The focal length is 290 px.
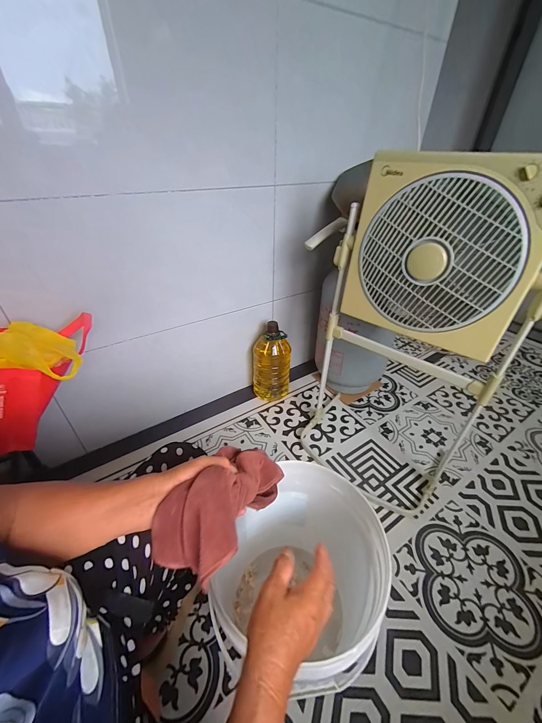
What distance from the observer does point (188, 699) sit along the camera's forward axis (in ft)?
1.885

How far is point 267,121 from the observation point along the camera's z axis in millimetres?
790

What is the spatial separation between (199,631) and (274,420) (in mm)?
665

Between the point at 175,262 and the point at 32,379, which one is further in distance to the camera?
the point at 175,262

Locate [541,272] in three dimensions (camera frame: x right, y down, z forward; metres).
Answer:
(0.498, -0.164, 0.531)

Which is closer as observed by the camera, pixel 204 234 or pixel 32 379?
pixel 32 379

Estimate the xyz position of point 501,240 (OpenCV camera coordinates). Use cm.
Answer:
(43.1, -22.5, 53.8)

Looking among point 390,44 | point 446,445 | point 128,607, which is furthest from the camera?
point 446,445

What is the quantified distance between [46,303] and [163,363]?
0.386 metres

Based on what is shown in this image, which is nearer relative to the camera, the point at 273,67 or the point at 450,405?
the point at 273,67

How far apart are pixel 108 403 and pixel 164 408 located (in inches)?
7.85

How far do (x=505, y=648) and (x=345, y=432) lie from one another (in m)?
0.647

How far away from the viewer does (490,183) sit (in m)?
0.521

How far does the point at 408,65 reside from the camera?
856mm

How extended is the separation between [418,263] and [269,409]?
79.4 cm

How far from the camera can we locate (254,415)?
1.189 metres

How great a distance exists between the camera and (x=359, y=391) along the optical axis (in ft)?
4.216

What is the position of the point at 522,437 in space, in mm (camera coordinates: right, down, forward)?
(959, 290, 1101)

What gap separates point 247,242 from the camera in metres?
1.018

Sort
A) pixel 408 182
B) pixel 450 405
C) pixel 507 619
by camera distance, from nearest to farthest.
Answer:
pixel 408 182, pixel 507 619, pixel 450 405

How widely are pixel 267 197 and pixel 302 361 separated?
0.754m

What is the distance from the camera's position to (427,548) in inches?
31.51

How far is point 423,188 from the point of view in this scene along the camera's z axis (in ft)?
1.922
